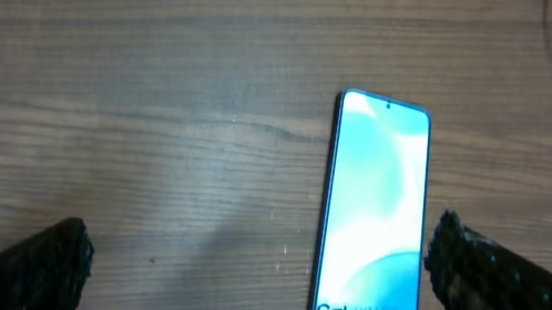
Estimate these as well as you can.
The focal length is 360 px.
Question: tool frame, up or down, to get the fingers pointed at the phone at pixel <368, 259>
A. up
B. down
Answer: B.

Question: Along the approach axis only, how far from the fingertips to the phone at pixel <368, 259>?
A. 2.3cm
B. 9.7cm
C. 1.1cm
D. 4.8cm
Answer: B.

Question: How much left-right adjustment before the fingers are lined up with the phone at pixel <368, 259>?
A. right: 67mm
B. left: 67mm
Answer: A.

